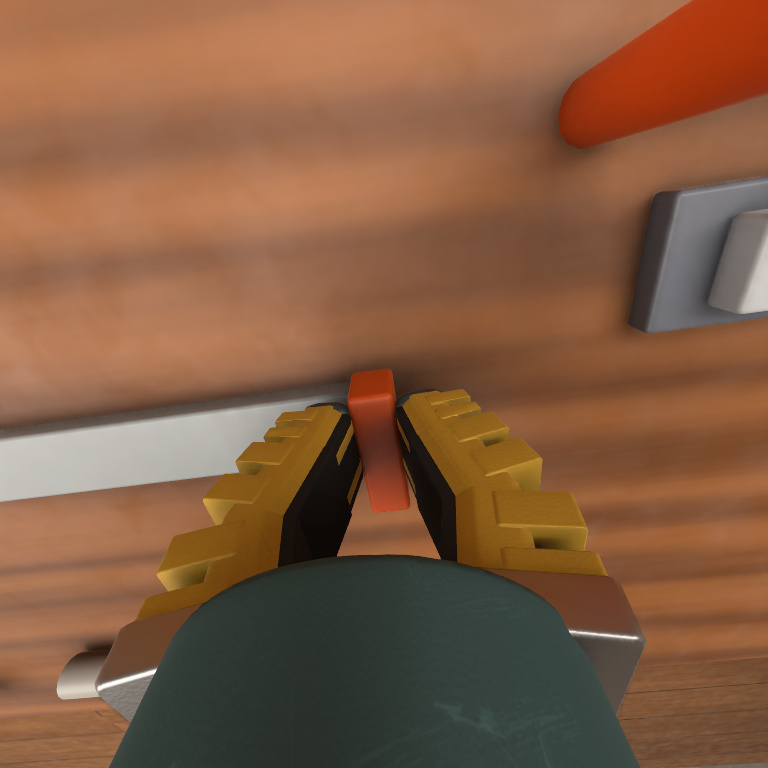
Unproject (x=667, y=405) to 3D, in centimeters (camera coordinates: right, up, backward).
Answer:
(13.2, -1.0, -15.4)

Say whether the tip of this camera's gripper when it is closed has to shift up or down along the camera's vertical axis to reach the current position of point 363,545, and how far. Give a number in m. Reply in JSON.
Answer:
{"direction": "down", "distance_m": 0.073}

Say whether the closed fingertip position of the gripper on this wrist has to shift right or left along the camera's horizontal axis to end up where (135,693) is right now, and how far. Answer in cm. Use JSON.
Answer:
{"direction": "left", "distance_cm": 3.5}

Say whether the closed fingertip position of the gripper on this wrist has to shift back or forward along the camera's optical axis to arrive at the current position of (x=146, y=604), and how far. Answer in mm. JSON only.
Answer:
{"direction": "back", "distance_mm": 57}

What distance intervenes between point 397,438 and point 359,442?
0.045 feet

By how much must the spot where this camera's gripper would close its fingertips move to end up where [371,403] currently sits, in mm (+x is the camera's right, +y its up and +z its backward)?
(-2, 17, 5)

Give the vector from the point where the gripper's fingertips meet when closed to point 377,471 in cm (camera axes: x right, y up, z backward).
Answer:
(-0.1, -1.0, -0.9)

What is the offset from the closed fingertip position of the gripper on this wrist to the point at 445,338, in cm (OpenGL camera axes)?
(2.7, 4.2, -2.2)

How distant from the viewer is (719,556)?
0.675 ft

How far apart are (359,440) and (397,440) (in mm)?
14

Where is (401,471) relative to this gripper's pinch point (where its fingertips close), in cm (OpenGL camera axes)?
(0.8, -1.0, -0.9)

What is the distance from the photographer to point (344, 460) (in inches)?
4.20

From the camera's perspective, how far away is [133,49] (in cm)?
9.6

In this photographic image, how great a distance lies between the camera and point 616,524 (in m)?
0.19

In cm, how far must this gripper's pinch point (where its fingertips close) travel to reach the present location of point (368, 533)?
10.0

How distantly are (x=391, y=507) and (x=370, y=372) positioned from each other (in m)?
0.06

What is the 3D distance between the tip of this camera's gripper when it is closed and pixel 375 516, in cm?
8.7

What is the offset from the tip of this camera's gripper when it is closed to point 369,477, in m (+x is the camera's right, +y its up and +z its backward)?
(-0.004, -0.012, -0.010)

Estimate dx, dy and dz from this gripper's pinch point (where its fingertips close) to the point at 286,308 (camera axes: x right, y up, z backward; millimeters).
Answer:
(-37, 53, -16)

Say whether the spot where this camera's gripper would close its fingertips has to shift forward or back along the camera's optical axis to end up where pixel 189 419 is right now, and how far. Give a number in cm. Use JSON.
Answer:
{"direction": "forward", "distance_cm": 2.5}
